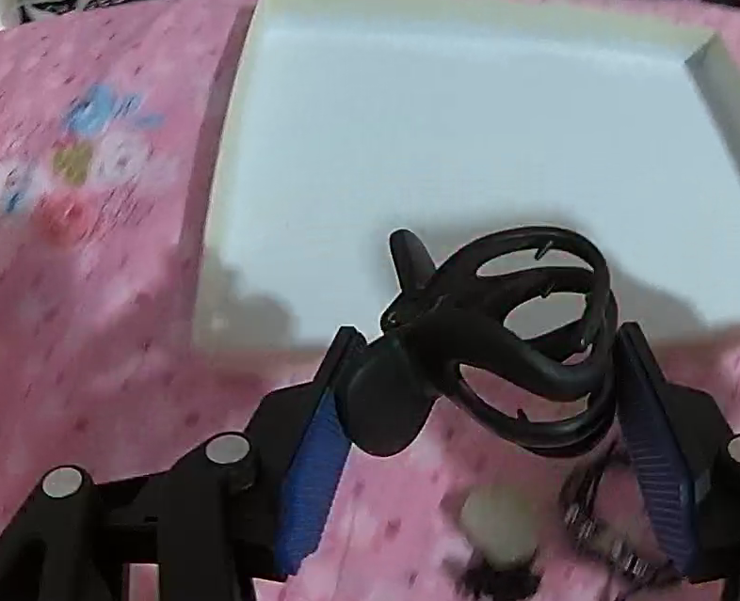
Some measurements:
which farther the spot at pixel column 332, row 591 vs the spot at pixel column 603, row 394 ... The spot at pixel column 332, row 591.
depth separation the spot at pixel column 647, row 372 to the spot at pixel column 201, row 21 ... 25 centimetres.
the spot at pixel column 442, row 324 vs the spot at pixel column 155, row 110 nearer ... The spot at pixel column 442, row 324.
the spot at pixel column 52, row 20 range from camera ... 35 centimetres.
